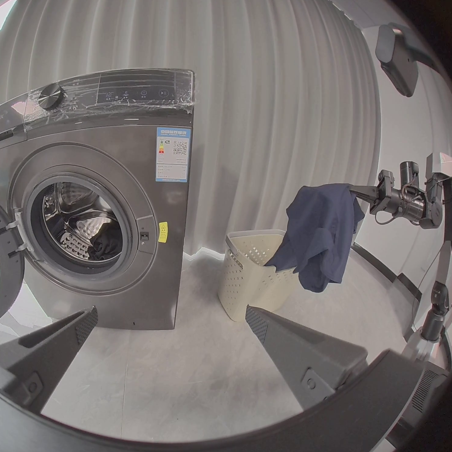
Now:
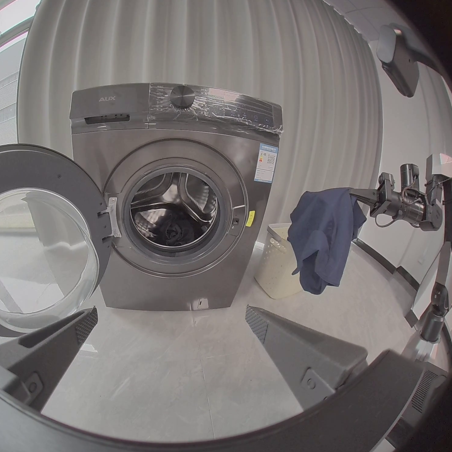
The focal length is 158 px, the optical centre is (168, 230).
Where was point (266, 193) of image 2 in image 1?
[183, 196]
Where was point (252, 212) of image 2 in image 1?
[164, 224]
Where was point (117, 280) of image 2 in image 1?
[45, 293]
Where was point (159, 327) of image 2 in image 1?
[92, 343]
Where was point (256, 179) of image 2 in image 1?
[159, 178]
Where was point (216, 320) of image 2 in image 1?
[155, 343]
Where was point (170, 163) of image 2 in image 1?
[52, 173]
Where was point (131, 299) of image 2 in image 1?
[64, 311]
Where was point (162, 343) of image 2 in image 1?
[90, 360]
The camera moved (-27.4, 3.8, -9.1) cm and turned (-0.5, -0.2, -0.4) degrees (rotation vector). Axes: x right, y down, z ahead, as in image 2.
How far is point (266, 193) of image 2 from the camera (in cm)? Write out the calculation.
Match in image 1: (183, 196)
Lens distortion: too large to triangulate
Depth by eye ~ 43.5 cm
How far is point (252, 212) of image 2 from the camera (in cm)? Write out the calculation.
Match in image 1: (164, 224)
Lens distortion: too large to triangulate
Depth by eye ~ 46.3 cm
